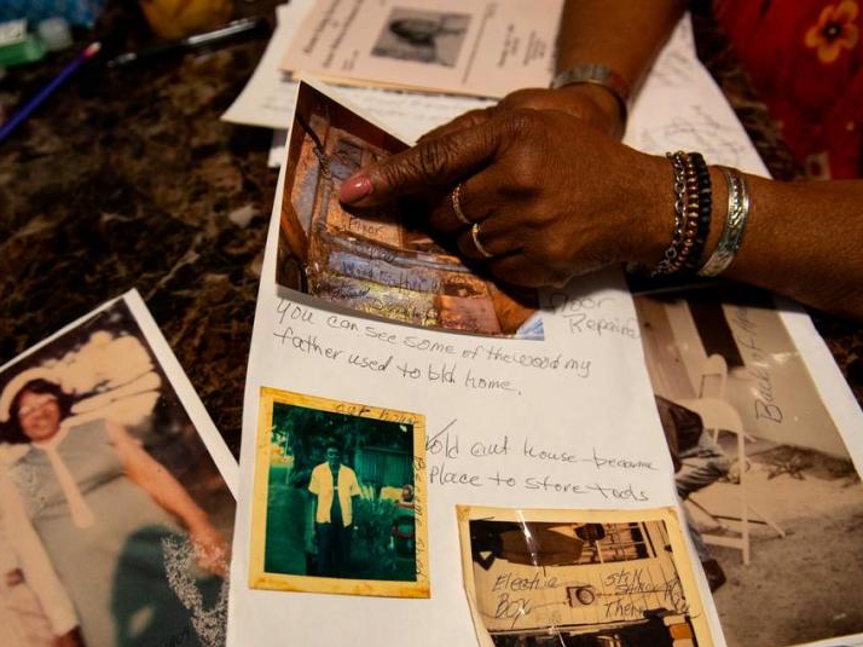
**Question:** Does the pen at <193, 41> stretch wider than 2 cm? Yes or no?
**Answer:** No.

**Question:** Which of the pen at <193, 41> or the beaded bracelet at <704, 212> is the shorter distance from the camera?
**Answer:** beaded bracelet

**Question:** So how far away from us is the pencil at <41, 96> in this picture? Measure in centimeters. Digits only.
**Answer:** 44.2

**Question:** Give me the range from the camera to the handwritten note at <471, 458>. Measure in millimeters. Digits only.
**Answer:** 303

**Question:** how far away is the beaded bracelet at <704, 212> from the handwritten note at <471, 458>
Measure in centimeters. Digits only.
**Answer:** 15.9

